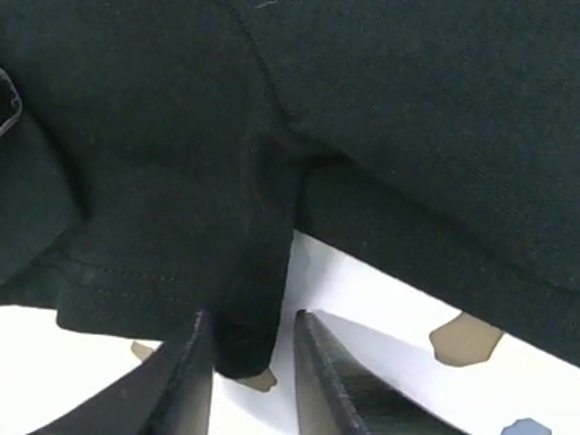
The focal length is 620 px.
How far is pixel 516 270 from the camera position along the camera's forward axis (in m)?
0.12

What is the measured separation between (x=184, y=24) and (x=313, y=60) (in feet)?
0.10

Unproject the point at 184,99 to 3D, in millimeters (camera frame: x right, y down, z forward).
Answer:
(-23, -25, 134)

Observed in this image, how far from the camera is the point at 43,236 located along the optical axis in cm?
15.9

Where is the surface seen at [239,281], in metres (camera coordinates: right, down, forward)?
(-0.012, 0.015, 0.141)

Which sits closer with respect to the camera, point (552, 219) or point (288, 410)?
point (552, 219)

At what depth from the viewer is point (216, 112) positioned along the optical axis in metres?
0.13

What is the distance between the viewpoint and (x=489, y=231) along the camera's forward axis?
116mm

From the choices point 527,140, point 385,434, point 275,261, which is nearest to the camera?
point 385,434

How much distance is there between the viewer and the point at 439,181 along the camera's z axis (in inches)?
4.54

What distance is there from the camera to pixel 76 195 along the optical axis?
0.15m

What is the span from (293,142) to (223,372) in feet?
0.21

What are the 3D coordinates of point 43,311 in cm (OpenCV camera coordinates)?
(-7.6, 2.9, 18.5)

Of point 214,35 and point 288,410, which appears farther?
point 288,410

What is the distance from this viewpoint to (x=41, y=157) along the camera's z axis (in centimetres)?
15.5

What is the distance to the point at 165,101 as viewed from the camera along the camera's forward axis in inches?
5.34

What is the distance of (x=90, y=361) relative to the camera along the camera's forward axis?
0.18m

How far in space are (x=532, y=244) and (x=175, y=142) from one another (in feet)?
0.25

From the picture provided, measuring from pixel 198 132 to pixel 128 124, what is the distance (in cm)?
1.9

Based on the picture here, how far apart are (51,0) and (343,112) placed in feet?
0.25

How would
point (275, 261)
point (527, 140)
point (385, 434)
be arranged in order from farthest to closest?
point (275, 261)
point (527, 140)
point (385, 434)

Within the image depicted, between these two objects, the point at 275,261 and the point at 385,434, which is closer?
the point at 385,434

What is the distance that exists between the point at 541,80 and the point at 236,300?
78mm
